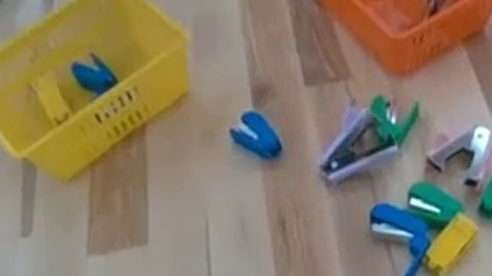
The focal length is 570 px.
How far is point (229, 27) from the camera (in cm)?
50.1
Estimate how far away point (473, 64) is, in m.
0.449
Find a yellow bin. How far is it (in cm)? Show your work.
Location: (108, 25)
Edges: (43, 19), (127, 135)
Size in pixels = sqrt((127 - 43)^2 + (135 - 19)^2) = 143 px
Physical size ≈ 11.8 cm
Depth = focal length * physical size / size in pixels = 570 * 11.8 / 143 = 47.0 cm
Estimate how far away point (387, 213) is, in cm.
37.7
